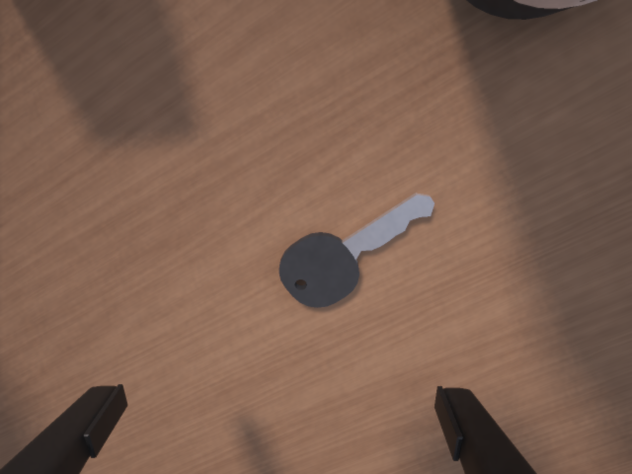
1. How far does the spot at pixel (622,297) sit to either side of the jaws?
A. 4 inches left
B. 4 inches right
B. 4 inches right
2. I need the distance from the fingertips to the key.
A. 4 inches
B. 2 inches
B. 2 inches
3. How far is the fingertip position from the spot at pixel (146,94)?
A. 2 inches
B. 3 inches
B. 3 inches
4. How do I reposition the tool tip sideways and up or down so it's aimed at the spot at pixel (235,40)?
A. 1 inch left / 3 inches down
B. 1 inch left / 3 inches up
B. 1 inch left / 3 inches up
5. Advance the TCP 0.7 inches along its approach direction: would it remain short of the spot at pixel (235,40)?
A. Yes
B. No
A. Yes
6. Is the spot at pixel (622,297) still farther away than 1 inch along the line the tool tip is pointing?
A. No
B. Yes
B. Yes
